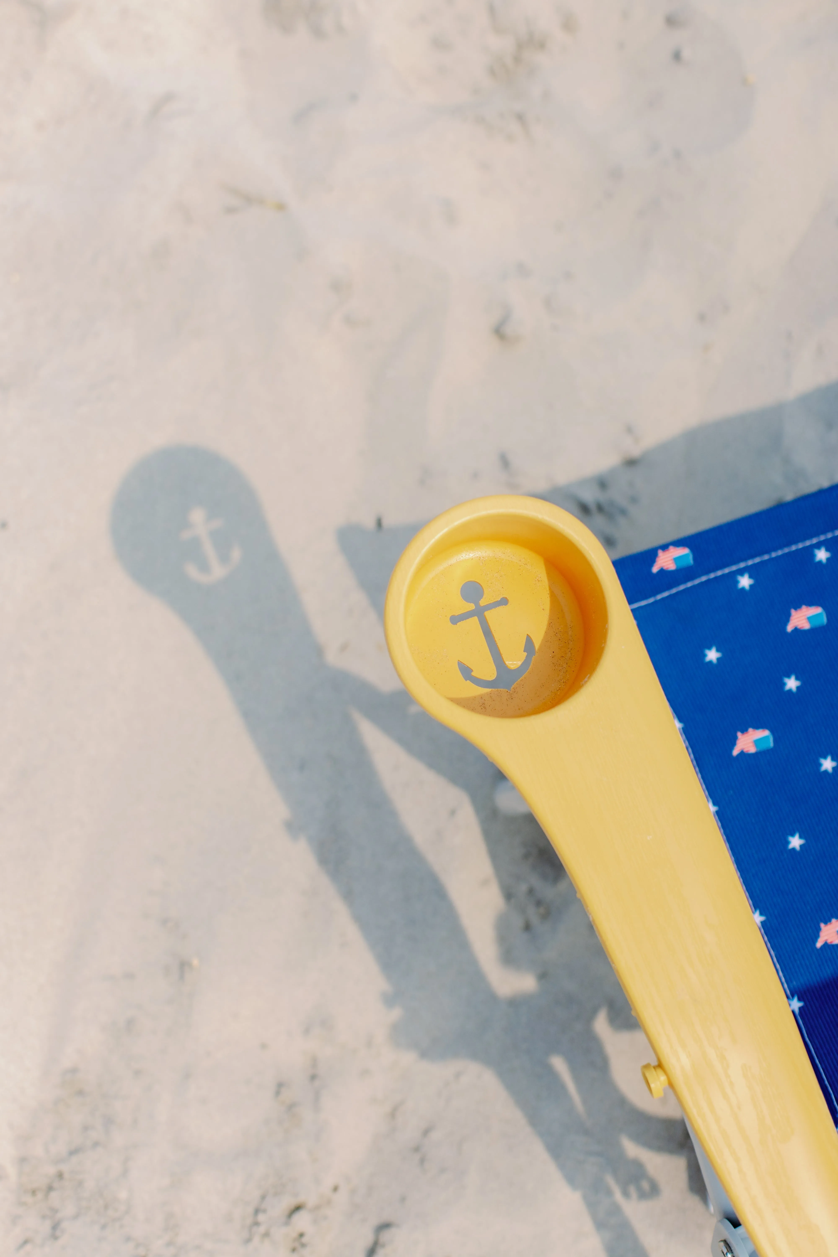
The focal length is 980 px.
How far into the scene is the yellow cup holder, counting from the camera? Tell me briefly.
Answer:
I'd say 0.376 m.
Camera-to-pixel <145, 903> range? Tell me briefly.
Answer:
0.504 m or so.
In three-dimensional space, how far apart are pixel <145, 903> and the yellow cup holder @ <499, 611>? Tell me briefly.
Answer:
I get 0.259 m.
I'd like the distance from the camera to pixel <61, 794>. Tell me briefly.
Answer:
That's 0.511 m.
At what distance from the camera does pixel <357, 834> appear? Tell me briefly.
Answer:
The camera is 0.504 m from pixel <357, 834>.
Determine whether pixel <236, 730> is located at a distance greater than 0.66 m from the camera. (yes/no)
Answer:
No.
